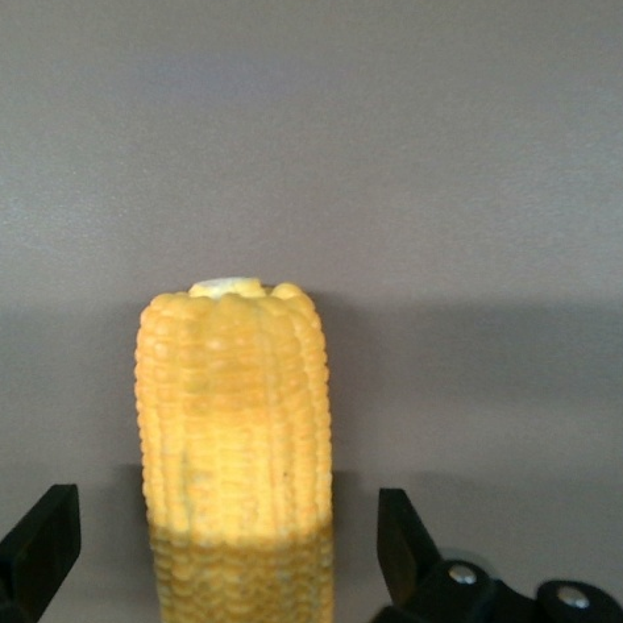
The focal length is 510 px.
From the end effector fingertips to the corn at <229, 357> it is 6.7 centimetres.
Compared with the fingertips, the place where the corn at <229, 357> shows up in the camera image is higher.
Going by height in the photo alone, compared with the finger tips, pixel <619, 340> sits higher.
